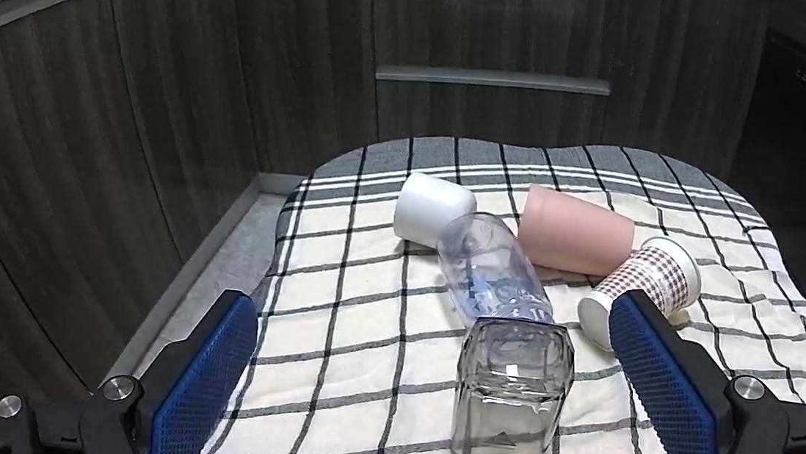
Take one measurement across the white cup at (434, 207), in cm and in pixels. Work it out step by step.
Physical size ≈ 6.5 cm
Endpoints: (422, 245), (444, 180)
Apparent size = sqrt((444 - 422)^2 + (245 - 180)^2) = 69 px
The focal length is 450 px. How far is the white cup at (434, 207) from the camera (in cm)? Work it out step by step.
Depth = focal length * physical size / apparent size = 450 * 6.5 / 69 = 42.4 cm
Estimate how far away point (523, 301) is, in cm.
30.8
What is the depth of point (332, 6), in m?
1.056
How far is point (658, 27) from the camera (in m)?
0.970
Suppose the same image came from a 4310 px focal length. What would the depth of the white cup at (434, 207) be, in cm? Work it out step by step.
Depth = focal length * physical size / apparent size = 4310 * 6.5 / 69 = 406.0 cm
